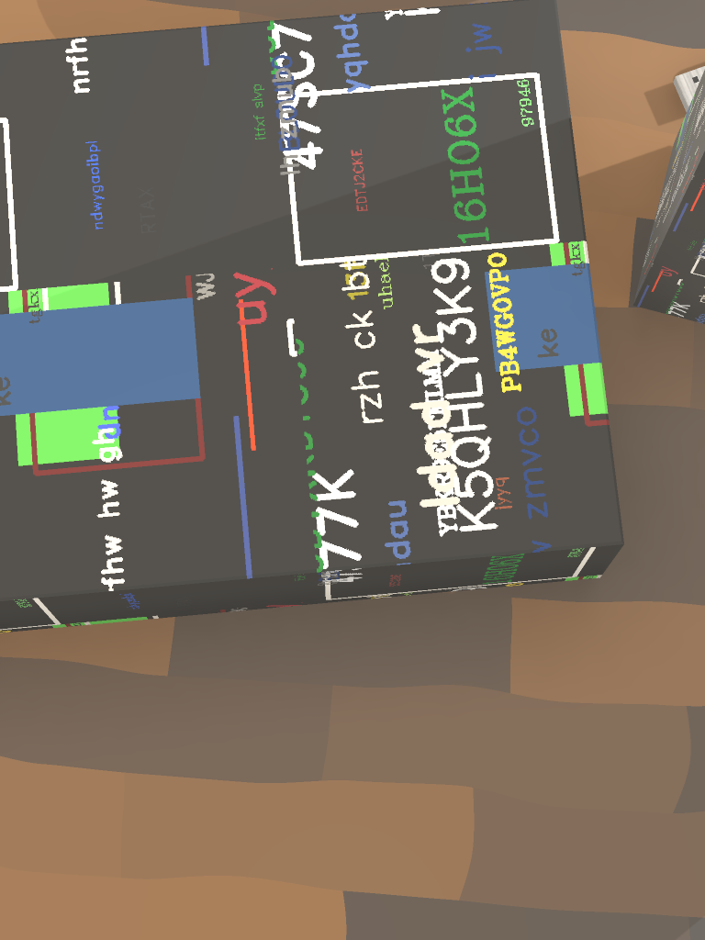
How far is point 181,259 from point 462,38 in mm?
105

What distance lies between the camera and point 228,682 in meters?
0.618

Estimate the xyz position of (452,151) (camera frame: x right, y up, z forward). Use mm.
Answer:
(29, 91, 595)

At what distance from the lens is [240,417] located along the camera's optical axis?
577 millimetres

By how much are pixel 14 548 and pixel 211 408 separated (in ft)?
0.219

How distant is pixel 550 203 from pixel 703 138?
0.227 ft

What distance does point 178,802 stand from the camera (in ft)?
2.000

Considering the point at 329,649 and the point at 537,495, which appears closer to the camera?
the point at 537,495

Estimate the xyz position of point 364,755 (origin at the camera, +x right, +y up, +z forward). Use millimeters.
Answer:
(4, -84, 613)

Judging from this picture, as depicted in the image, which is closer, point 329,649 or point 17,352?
point 17,352

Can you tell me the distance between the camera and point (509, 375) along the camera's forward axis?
58.1 cm

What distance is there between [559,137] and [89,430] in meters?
0.159

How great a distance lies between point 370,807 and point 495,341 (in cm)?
14.3

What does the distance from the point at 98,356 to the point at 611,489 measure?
0.486ft

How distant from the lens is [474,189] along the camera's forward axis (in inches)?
23.33

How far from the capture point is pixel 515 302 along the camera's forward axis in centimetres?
58.5

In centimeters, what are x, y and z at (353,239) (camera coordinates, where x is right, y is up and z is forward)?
(0.0, 6.6, 58.9)

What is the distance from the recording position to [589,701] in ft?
2.024

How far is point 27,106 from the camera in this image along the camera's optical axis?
59.8 centimetres

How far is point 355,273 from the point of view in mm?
587
